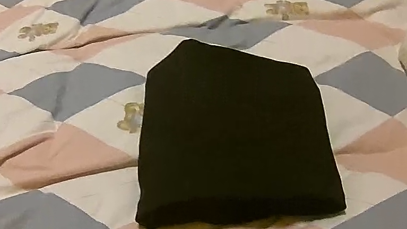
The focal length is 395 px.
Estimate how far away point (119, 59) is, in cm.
61.9
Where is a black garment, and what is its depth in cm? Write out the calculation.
Position in the image: (239, 137)
Endpoints: (140, 135), (327, 128)
Size in the image = √((327 − 140)² + (135 − 128)²) = 187 px
True size ≈ 23.5 cm
Distance = focal length × true size / size in the image = 395 × 23.5 / 187 = 49.6 cm
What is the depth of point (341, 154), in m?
0.491
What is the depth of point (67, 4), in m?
0.733
